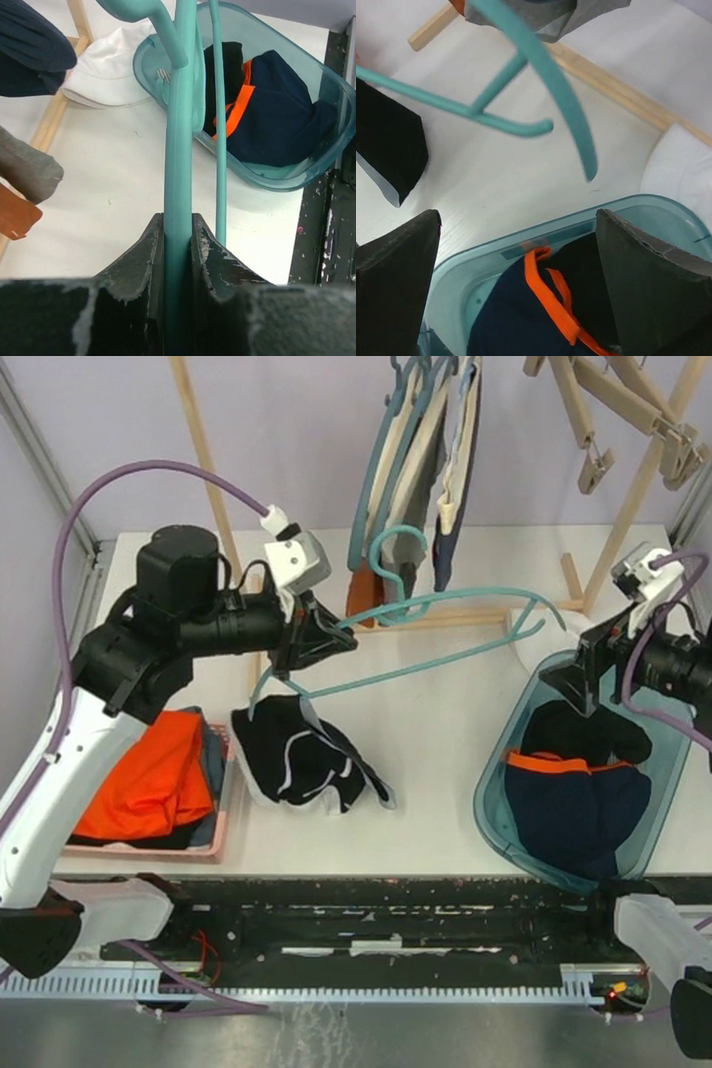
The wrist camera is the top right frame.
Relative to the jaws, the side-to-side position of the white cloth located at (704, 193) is 264 millimeters to the right.
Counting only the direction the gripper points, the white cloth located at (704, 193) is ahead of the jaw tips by 189 millimeters.
